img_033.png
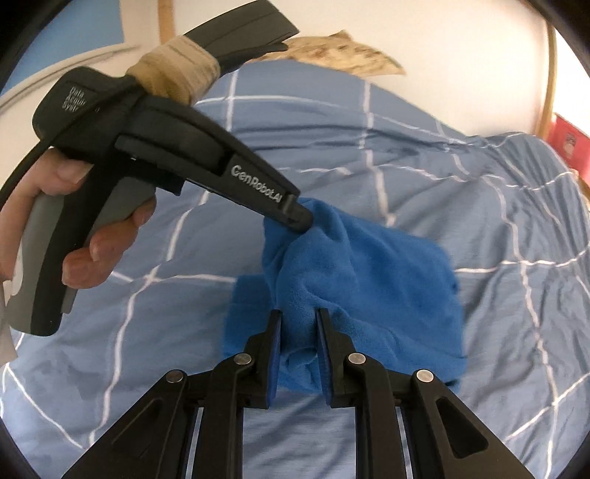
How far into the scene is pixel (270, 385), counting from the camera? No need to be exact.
approximately 3 inches
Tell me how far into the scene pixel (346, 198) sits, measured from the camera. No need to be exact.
approximately 14 inches
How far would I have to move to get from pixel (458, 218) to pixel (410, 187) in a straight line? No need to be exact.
approximately 5 inches
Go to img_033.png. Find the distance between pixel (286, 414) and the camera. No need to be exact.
approximately 7 inches
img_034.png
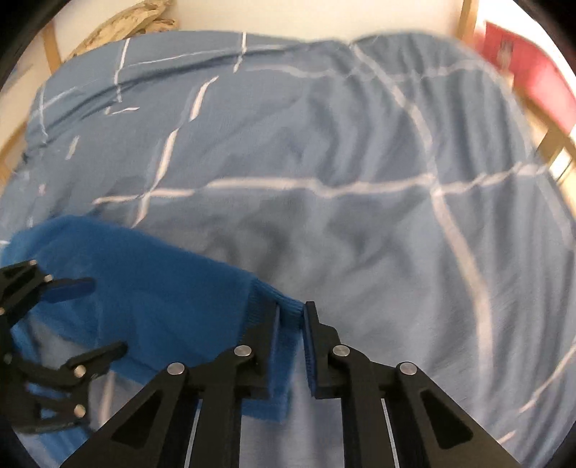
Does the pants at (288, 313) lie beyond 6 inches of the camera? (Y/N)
N
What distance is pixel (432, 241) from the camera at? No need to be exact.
approximately 7 inches
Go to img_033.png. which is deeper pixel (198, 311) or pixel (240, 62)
pixel (198, 311)
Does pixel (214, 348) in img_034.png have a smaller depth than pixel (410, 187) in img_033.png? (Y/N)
Y
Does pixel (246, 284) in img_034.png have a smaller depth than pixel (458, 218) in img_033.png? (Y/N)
Y
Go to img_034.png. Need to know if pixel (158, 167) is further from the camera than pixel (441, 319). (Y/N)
Y
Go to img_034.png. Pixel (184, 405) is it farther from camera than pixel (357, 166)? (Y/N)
N
